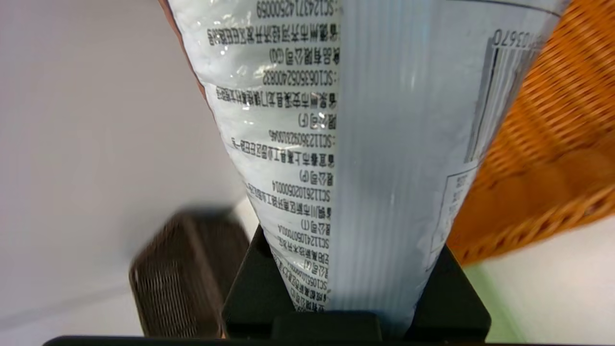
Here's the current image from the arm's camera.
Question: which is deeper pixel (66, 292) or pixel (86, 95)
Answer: Pixel (66, 292).

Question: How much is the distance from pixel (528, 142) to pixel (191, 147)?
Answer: 32.6 cm.

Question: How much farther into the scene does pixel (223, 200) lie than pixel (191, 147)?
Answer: 15.0 cm.

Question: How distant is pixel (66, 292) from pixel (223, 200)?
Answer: 39.1 cm.

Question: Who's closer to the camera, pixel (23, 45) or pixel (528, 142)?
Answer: Pixel (23, 45).

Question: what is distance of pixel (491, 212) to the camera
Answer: 23.6 cm.

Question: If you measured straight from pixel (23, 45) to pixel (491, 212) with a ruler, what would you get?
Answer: 34.8 cm.

